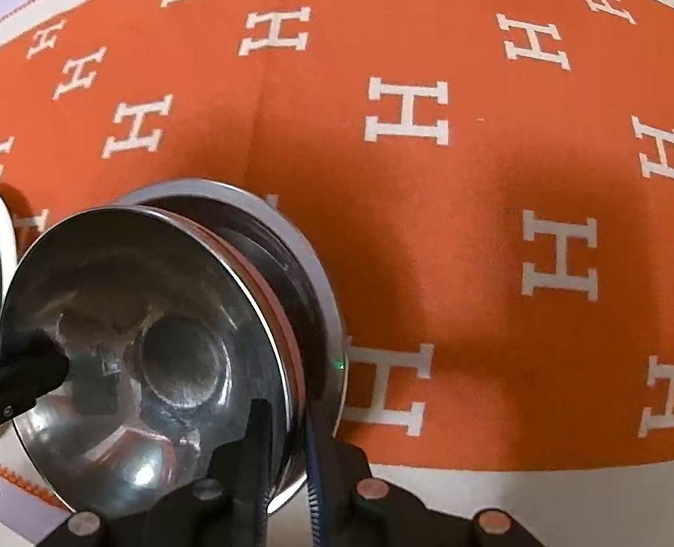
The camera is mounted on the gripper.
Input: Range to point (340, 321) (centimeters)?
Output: Roughly 13.9 centimeters from the viewpoint.
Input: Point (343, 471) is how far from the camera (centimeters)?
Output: It's roughly 8.4 centimeters from the lens.
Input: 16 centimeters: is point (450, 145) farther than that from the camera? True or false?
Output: true
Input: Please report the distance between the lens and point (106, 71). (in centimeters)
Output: Roughly 24.9 centimeters from the viewpoint.
